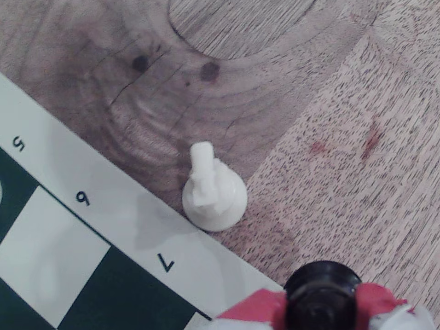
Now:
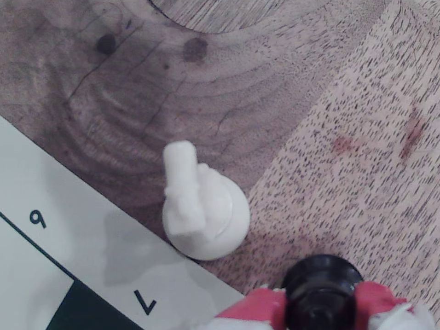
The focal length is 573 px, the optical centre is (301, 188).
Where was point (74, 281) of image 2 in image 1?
[110, 246]
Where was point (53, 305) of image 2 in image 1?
[92, 265]
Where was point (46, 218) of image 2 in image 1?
[90, 198]
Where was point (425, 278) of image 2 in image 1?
[377, 249]
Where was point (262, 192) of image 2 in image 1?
[256, 181]
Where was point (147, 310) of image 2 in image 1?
[167, 268]
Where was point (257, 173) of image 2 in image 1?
[254, 167]
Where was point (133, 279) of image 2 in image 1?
[157, 245]
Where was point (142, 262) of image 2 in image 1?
[165, 232]
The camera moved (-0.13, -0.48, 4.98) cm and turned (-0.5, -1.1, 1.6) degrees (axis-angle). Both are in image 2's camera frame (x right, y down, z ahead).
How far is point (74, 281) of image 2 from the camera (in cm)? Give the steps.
In image 1: (110, 246)
Lens distortion: too large to triangulate
Depth ≈ 13.7 cm
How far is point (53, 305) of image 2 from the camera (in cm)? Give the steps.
In image 1: (92, 265)
Lens distortion: too large to triangulate
Depth ≈ 13.5 cm
